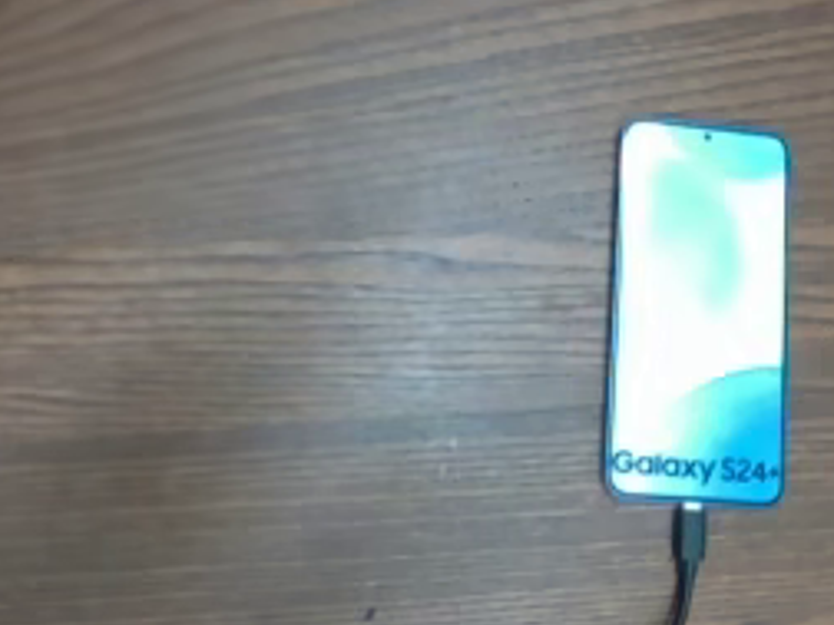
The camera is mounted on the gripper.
<question>Would you mind estimating how wide the phone is?</question>
<answer>I'd say 2.9 inches.</answer>
<question>What is the true length of the phone, not its size in pixels?</question>
<answer>It's 6.2 inches long.</answer>
